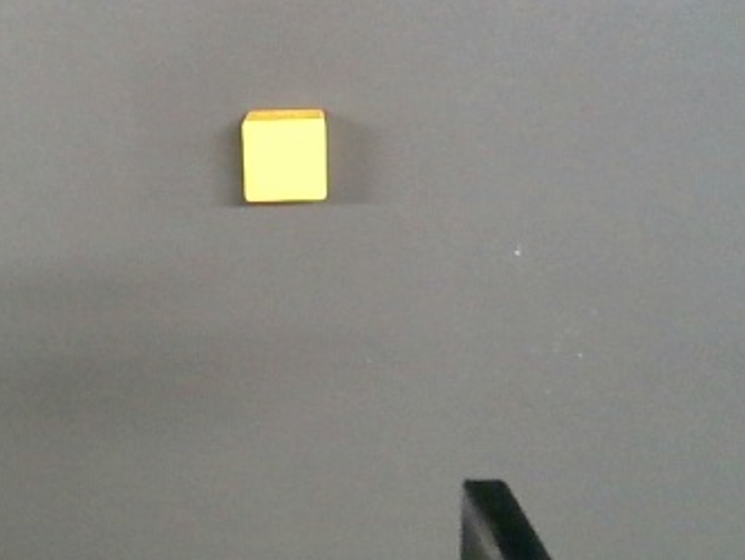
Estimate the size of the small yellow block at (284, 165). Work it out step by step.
Physical span: about 5.4 cm
Opposite edges: (283, 111), (286, 201)
Span in the image = sqrt((286 - 283)^2 + (201 - 111)^2) = 90 px
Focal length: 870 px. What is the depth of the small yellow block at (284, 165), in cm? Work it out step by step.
Depth = focal length * physical span / span in the image = 870 * 5.4 / 90 = 52.2 cm
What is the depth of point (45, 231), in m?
0.599
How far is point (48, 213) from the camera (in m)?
0.596
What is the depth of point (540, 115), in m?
0.562
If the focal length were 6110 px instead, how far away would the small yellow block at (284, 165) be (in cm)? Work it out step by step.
Depth = focal length * physical span / span in the image = 6110 * 5.4 / 90 = 366.6 cm
